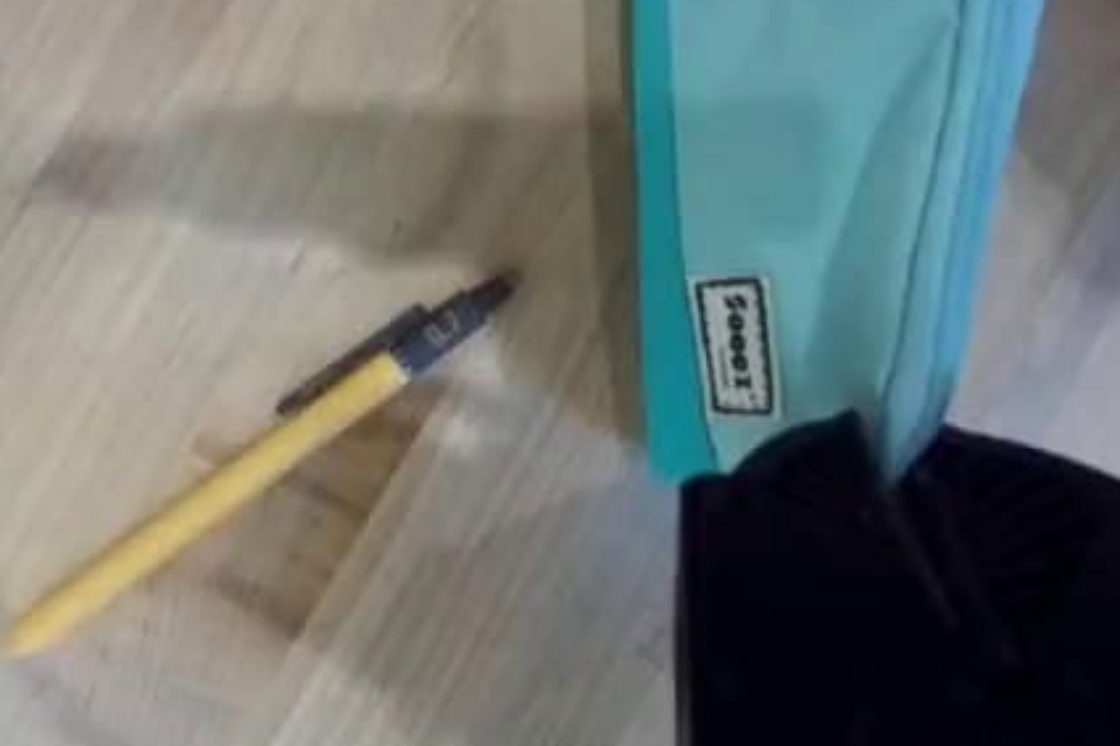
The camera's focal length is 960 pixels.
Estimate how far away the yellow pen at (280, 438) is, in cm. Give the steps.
True size: about 14.6 cm
Opposite edges: (8, 637), (507, 274)
Size in the image = sqrt((507 - 8)^2 + (637 - 274)^2) = 617 px
Depth = focal length * true size / size in the image = 960 * 14.6 / 617 = 22.7 cm
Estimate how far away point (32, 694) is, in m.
0.233
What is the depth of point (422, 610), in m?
0.253
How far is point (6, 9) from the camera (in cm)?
22.0
